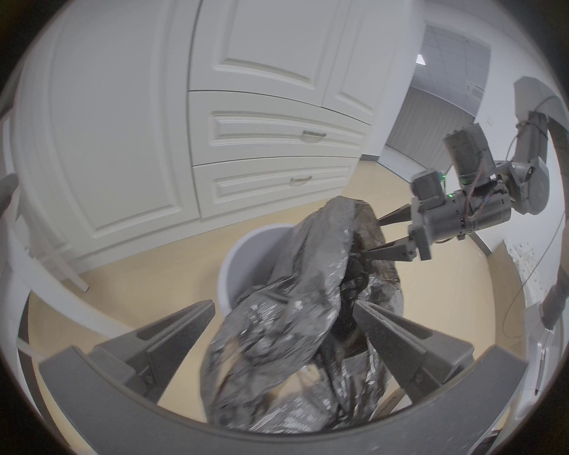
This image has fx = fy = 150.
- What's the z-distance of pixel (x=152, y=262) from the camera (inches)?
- 15.8 in
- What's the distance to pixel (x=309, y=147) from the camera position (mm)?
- 523 mm
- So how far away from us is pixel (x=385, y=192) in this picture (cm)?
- 118.9 cm
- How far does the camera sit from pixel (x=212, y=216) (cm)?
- 50.3 cm
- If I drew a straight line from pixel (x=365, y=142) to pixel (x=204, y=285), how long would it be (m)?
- 0.946 m
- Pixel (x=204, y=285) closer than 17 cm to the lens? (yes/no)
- No
